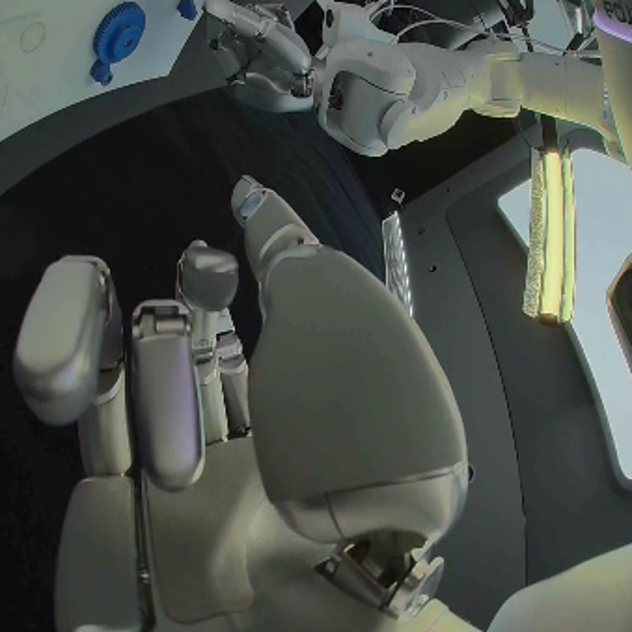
What's the distance to pixel (487, 194) from the camera position? In metres, please. Answer: 2.12 meters.
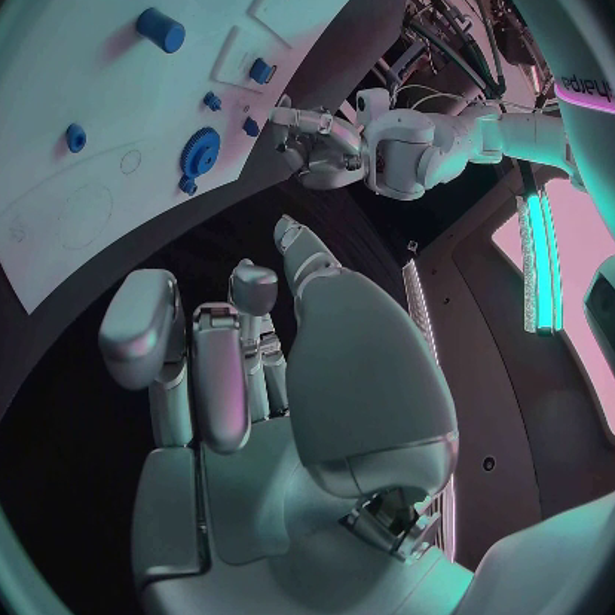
What's the distance to pixel (232, 140) from the camera position? In metres, please. Answer: 0.26 meters.
